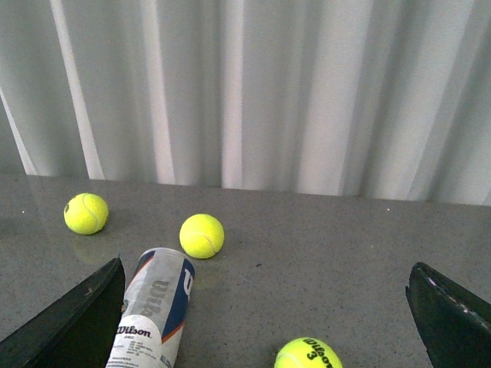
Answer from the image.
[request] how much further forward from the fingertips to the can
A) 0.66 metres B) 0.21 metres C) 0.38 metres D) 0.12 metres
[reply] D
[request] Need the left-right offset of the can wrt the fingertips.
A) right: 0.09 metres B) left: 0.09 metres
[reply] B
